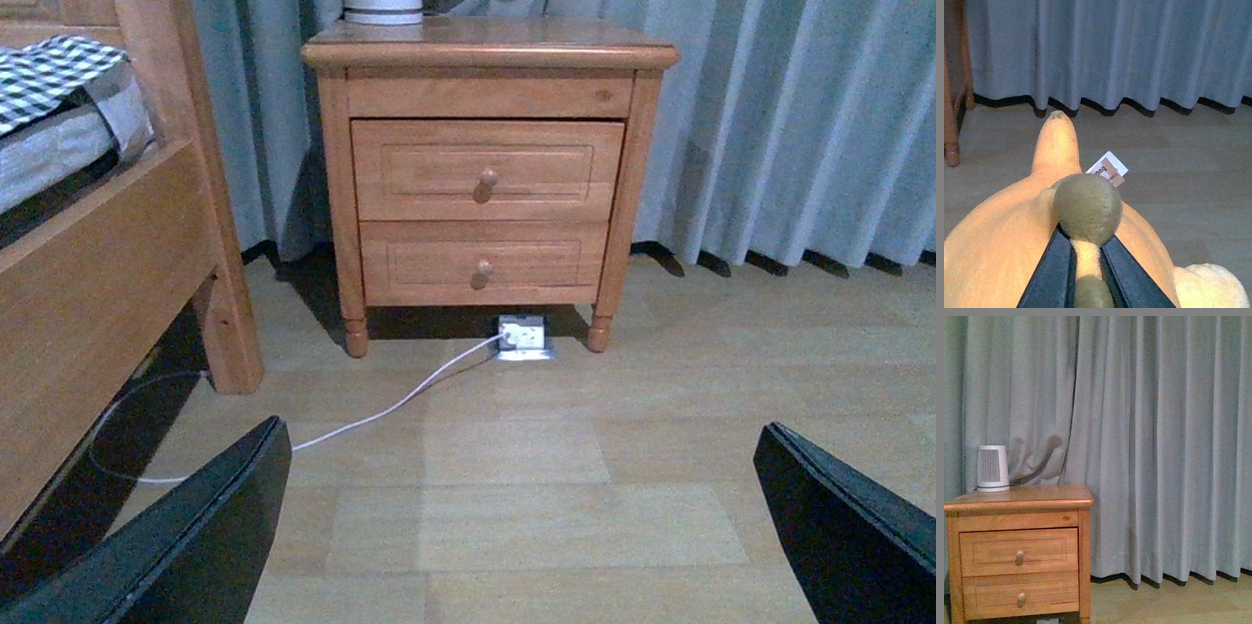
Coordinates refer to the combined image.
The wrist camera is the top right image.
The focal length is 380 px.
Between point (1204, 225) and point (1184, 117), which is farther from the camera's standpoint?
point (1184, 117)

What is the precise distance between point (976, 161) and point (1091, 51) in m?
0.521

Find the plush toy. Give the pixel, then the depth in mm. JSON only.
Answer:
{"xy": [992, 267], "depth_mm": 103}

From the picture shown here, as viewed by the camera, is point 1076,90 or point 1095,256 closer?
point 1095,256

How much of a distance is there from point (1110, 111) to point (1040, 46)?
0.371m

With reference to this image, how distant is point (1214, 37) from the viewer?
127.1cm

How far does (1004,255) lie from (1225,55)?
4.532 feet

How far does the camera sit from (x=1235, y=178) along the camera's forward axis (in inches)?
44.48

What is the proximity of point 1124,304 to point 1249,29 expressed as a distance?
1363 mm

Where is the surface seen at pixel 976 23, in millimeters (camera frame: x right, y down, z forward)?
(-378, -409, 1133)

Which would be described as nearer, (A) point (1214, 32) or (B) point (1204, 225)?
(B) point (1204, 225)

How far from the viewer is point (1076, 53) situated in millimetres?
1195

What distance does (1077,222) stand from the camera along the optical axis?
0.299 feet

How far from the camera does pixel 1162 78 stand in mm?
1392

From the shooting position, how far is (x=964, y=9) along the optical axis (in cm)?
106.3

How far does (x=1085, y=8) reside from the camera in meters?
1.133

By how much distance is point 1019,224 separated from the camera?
110 millimetres

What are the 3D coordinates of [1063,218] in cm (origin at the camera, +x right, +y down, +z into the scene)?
(-0.9, 1.6, 9.4)
